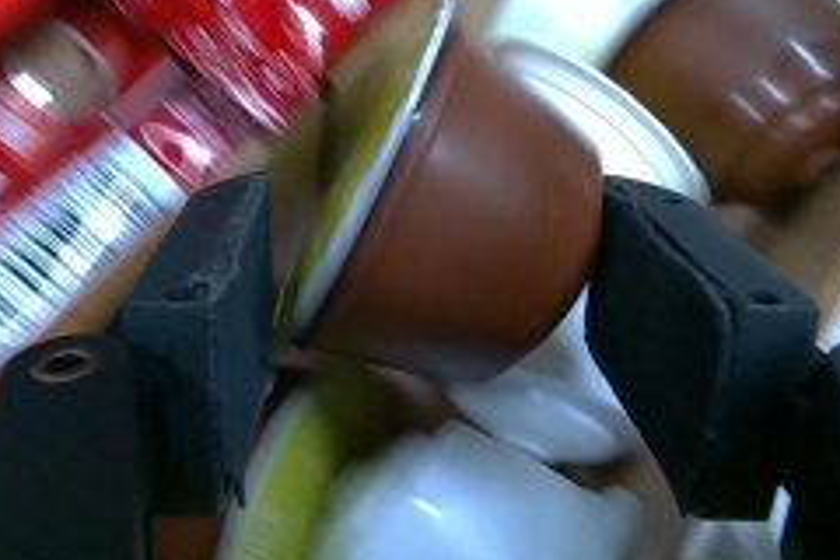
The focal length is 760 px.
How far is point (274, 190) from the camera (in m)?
0.104
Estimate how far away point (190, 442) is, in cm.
6.9
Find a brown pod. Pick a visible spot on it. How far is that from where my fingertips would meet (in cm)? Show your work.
Where the fingertips would meet: at (430, 254), depth ≈ 11.2 cm
Brown pod: at (750, 64), depth ≈ 12.6 cm
Forward = object depth - fingertip depth = 12.6 - 11.2 = 1.4 cm
Right of the fingertips ≈ 5.4 cm
Down from the fingertips ≈ -3.1 cm
Distance = sqrt(forward^2 + right^2 + down^2) = sqrt(1.4^2 + 5.4^2 + (-3.1)^2) = 6.4 cm
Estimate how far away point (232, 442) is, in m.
0.073
